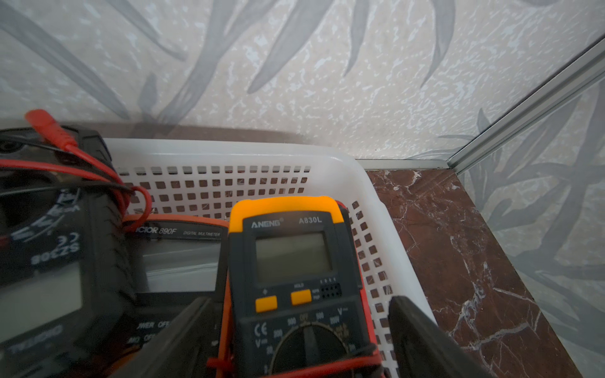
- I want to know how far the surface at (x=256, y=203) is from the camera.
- 12.2 cm
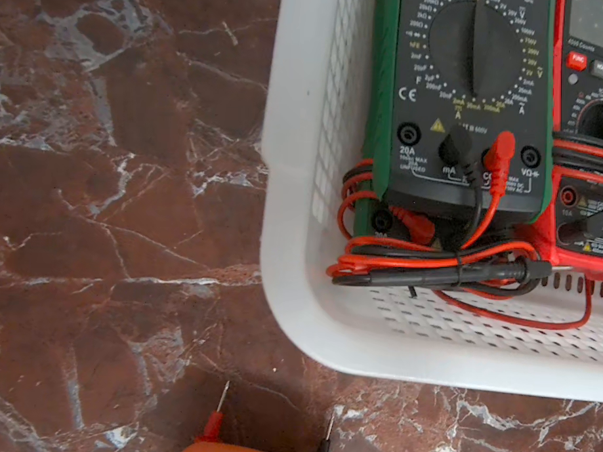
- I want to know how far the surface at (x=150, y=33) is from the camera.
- 26.6 cm
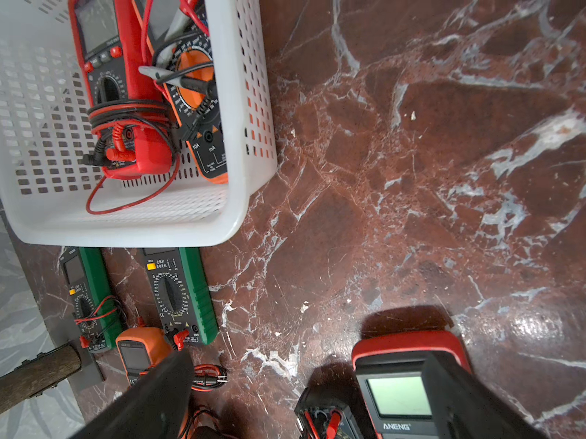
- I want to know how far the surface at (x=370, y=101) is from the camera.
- 19.6 cm
